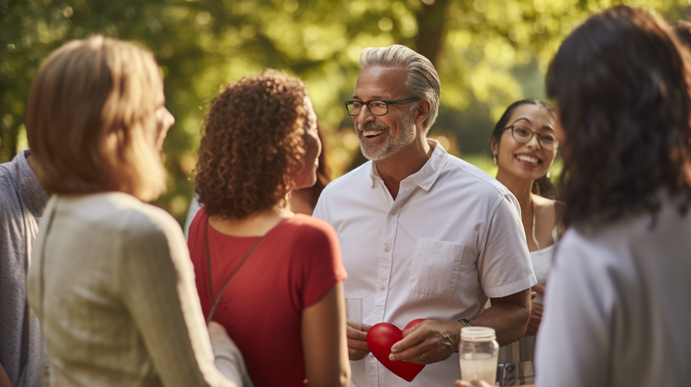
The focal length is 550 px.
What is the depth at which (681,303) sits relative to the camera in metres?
1.31

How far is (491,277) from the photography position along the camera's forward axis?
9.00 feet

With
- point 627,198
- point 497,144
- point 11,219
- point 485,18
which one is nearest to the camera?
point 627,198

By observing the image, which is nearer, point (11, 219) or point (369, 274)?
point (11, 219)

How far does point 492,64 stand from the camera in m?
13.4

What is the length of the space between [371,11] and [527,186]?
6.43 metres

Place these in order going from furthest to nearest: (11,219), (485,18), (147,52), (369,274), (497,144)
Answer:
(485,18)
(497,144)
(369,274)
(11,219)
(147,52)

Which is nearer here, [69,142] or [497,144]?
[69,142]

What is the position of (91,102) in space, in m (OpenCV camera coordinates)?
(-0.66, -0.24, 1.43)

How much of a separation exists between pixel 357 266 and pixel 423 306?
42 centimetres

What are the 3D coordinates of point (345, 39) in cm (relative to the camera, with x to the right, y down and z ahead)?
(0, -287, 1027)

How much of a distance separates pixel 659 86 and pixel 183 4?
927 centimetres

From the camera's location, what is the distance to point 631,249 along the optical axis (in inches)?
50.7

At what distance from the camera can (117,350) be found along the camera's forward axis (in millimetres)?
1444

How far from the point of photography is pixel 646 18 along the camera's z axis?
139cm

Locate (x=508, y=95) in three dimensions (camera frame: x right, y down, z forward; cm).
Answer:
(345, -208, 1173)

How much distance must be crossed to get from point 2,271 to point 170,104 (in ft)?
24.2

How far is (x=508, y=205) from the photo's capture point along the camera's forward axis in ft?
9.36

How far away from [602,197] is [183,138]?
891 cm

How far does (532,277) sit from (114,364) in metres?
2.02

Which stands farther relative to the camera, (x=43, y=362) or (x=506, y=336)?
(x=506, y=336)

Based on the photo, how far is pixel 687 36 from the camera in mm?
2316

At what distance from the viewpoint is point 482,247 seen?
109 inches
